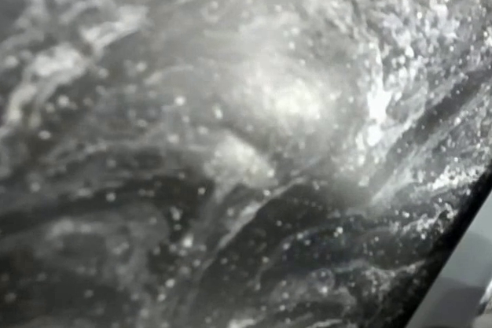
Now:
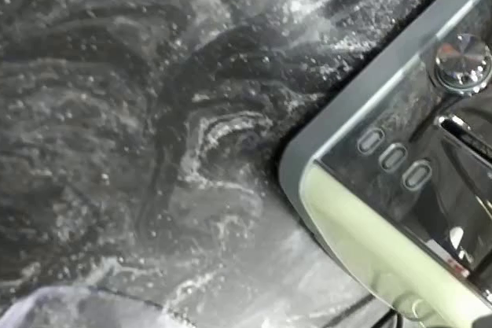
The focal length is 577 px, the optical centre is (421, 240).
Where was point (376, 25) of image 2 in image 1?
[482, 141]
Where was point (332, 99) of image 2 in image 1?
[441, 265]
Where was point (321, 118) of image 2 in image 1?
[434, 297]
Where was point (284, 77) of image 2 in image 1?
[367, 252]
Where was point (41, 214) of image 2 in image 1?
out of view
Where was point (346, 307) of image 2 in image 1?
out of view
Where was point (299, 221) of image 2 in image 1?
out of view
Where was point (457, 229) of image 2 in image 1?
out of view
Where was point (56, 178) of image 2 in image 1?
out of view
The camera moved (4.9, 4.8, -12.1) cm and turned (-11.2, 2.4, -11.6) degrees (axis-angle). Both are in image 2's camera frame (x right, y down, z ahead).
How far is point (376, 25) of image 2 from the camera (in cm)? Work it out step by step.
Match in image 1: (482, 141)
Lens distortion: small
Corrected for the turn = (482, 141) rotated by (11.2, -2.4, 11.6) degrees = (492, 34)
Disparity in x = 492 − 376 = 116 px
Pixels from centre = 492 − 421 = 71 px
Depth = (focal length × move right − pixels from centre × move ahead) ÷ disparity = (577 × 4.9 − 71 × (-12.1)) ÷ 116 = (2827.3 − (-859.1)) ÷ 116 = 3686.4 ÷ 116 = 31.8 cm
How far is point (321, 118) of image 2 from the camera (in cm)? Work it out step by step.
Match in image 1: (434, 297)
Lens distortion: small
Corrected for the turn = (434, 297) rotated by (11.2, -2.4, 11.6) degrees = (410, 184)
Disparity in x = 410 − 321 = 89 px
Pixels from centre = 410 − 421 = -11 px
Depth = (focal length × move right − pixels from centre × move ahead) ÷ disparity = (577 × 4.9 − (-11) × (-12.1)) ÷ 89 = (2827.3 − 133.1) ÷ 89 = 2694.2 ÷ 89 = 30.3 cm
